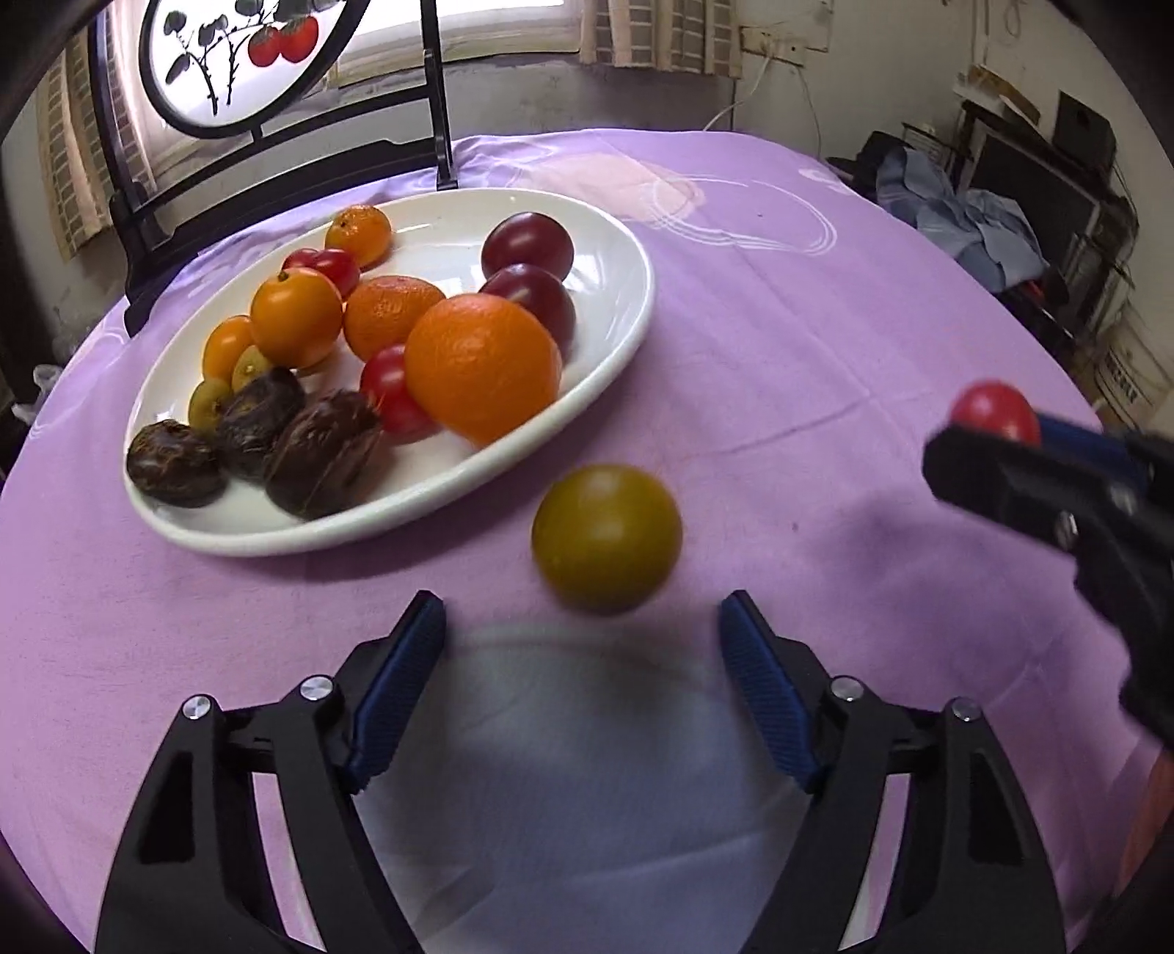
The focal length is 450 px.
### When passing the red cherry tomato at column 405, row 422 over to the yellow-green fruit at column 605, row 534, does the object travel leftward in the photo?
No.

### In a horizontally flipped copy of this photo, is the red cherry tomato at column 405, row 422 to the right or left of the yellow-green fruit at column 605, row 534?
Right.

